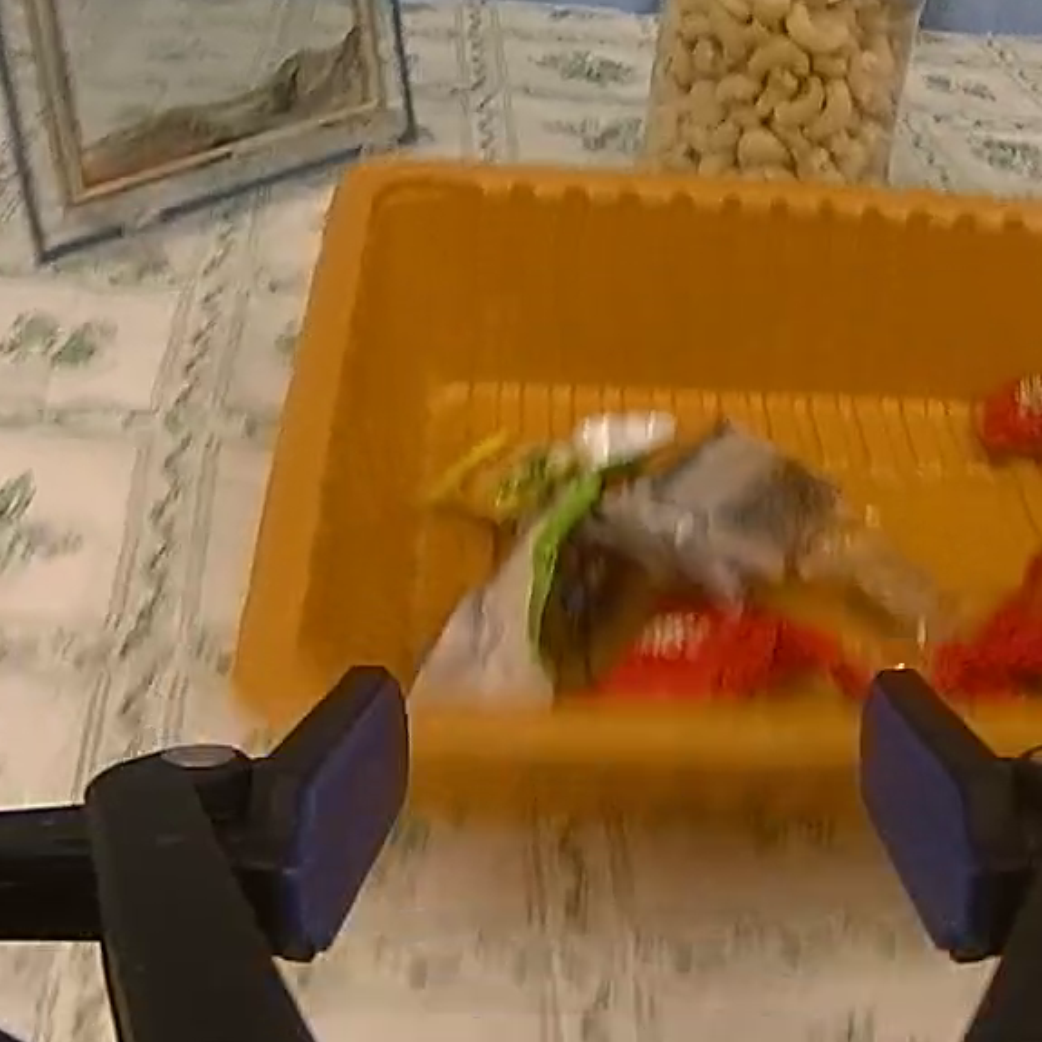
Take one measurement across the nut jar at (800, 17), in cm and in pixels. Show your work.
Physical size: about 9.3 cm
Opposite edges: (662, 1), (914, 31)
Apparent size = sqrt((914 - 662)^2 + (31 - 1)^2) = 254 px
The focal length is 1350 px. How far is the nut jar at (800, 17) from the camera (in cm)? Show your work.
Distance from the camera = focal length * physical size / apparent size = 1350 * 9.3 / 254 = 49.4 cm
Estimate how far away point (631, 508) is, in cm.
31.8
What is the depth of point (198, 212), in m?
0.48
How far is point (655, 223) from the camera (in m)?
0.40
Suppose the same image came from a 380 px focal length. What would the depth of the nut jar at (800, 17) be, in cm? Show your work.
Distance from the camera = focal length * physical size / apparent size = 380 * 9.3 / 254 = 13.9 cm
